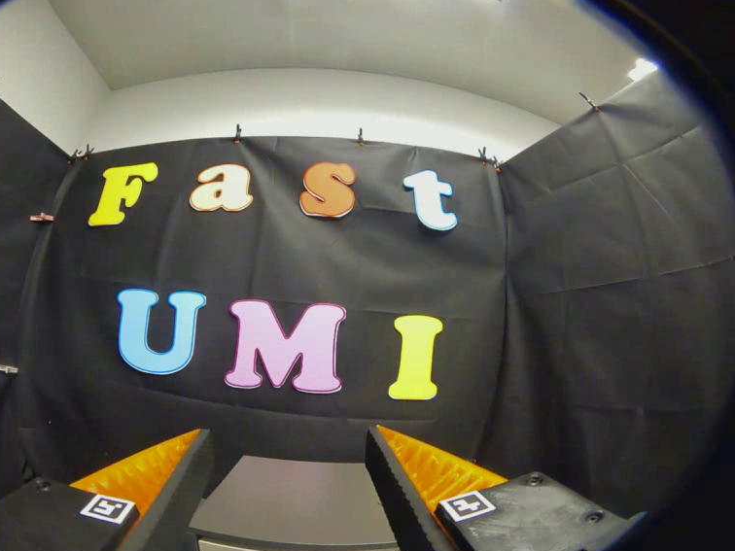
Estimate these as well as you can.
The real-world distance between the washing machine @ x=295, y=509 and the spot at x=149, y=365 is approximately 78.8 cm.
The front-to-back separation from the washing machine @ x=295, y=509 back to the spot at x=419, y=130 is 153.8 cm.
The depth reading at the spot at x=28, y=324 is 70.8 cm.
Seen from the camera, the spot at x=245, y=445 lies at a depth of 79.2 cm.
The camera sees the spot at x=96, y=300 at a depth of 84.5 cm.
